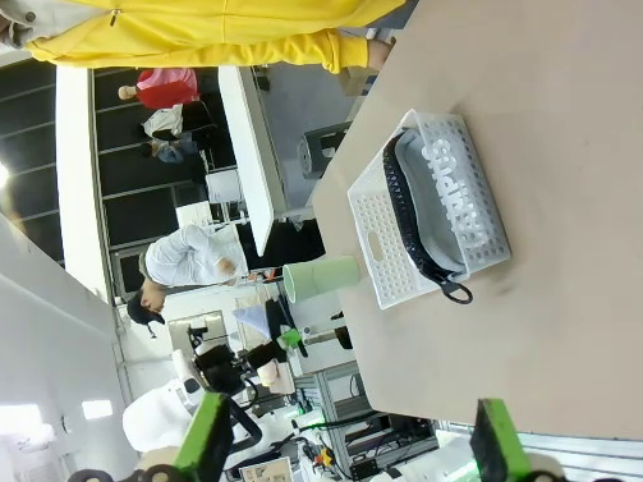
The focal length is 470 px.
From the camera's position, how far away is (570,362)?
1.457ft

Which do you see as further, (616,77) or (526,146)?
(526,146)

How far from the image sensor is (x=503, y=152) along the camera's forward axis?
0.500m

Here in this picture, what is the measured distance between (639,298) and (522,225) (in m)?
0.172

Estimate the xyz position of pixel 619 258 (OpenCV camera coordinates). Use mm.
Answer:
(269, 12, 363)

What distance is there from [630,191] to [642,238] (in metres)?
0.042

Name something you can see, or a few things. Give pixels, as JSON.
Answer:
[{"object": "basket", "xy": [375, 238]}, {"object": "pouch", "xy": [430, 215]}]

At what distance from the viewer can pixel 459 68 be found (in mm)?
538

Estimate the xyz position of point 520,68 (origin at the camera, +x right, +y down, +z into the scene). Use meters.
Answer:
(0.210, -0.185, 0.441)

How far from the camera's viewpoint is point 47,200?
419.8 centimetres

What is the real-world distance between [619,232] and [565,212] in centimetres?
7.0

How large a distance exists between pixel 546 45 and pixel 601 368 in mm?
327

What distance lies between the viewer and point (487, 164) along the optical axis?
1.731 feet

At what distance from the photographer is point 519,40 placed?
0.431 meters

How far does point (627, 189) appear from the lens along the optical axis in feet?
1.129

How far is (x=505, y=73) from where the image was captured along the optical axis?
18.40 inches
